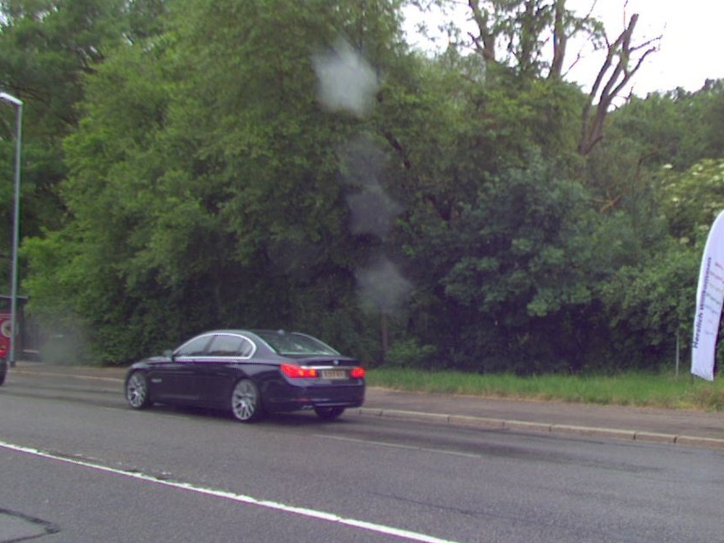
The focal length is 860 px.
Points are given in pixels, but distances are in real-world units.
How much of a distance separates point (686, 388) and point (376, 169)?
10301 mm

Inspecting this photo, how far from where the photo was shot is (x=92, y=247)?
37555 mm

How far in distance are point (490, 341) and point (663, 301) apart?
4447mm

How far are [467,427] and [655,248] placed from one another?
8.40m

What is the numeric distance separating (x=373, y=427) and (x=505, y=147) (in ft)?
33.0

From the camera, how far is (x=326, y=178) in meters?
20.3

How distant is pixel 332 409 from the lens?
12.5m

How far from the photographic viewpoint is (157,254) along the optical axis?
2647 centimetres

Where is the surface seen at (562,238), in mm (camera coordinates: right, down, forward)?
(4669, -734, 19485)

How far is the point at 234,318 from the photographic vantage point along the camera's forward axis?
28.9 m

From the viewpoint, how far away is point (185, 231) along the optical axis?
25.8 meters

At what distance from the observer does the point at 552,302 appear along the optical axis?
18.9 meters

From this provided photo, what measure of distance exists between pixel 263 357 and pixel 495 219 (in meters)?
7.82

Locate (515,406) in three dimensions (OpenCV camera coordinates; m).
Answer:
(2.91, 2.48, 15.92)

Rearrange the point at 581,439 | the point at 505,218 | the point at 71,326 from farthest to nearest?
the point at 71,326
the point at 505,218
the point at 581,439

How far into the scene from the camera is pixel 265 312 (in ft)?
90.8

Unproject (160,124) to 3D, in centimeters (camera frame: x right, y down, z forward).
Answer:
(-705, -508, 3191)

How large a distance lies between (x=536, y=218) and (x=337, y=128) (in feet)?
16.5

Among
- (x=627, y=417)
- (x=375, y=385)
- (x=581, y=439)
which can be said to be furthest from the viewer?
(x=627, y=417)

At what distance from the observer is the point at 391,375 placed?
514 inches

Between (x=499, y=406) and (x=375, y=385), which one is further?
(x=499, y=406)

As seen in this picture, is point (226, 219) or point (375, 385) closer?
point (375, 385)

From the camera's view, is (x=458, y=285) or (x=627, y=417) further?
(x=458, y=285)
